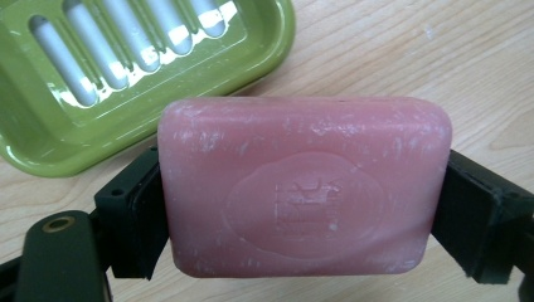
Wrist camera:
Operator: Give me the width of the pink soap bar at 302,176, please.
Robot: 48 mm.
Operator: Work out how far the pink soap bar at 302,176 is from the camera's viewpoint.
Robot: 67 mm.
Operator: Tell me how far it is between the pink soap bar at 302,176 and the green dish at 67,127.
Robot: 122 mm.
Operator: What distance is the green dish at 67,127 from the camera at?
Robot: 129 mm.
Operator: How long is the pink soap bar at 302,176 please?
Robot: 71 mm.
